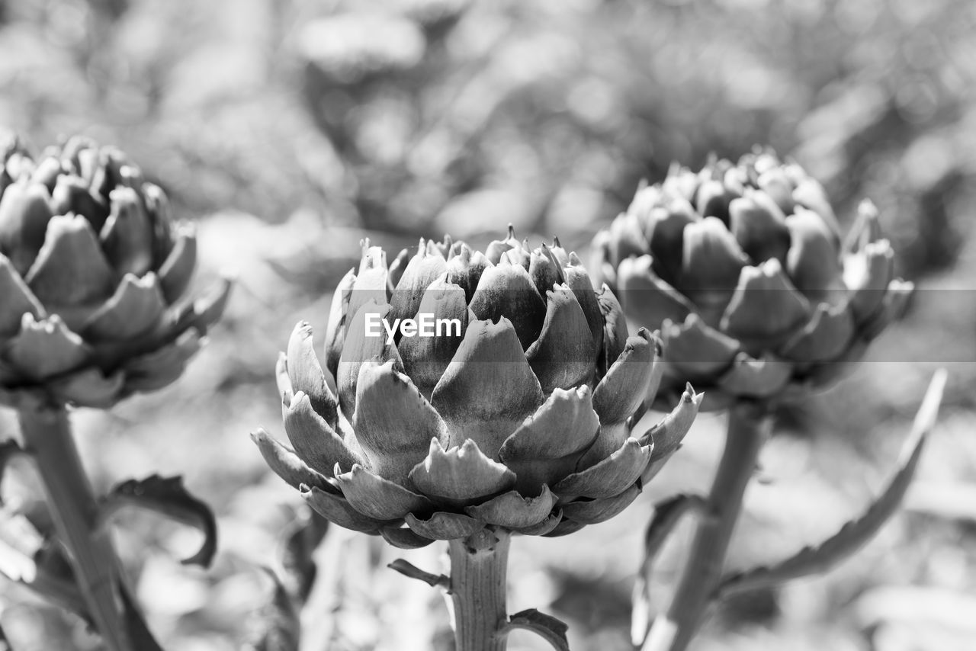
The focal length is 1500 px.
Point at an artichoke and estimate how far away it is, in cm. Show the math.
Position in the image: (471, 399)
Endpoints: (253, 434), (698, 396)
Size in pixels = √((698 - 253)² + (434 - 396)²) = 447 px
True size ≈ 11.1 cm
Depth = focal length · true size / size in pixels = 1500 · 11.1 / 447 = 37.2 cm
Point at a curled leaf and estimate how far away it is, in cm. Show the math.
Position in the image: (166, 505)
Endpoints: (114, 486), (216, 532)
Size in pixels = √((216 - 114)² + (532 - 486)²) = 112 px
True size ≈ 3.6 cm
Depth = focal length · true size / size in pixels = 1500 · 3.6 / 112 = 48.2 cm
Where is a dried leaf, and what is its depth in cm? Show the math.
Position in the image: (858, 525)
Endpoints: (720, 598), (944, 386)
Size in pixels = √((944 - 720)² + (598 - 386)²) = 308 px
True size ≈ 10.7 cm
Depth = focal length · true size / size in pixels = 1500 · 10.7 / 308 = 52.1 cm
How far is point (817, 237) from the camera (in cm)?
49.3
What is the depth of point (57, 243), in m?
0.45
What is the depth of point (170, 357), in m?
0.48
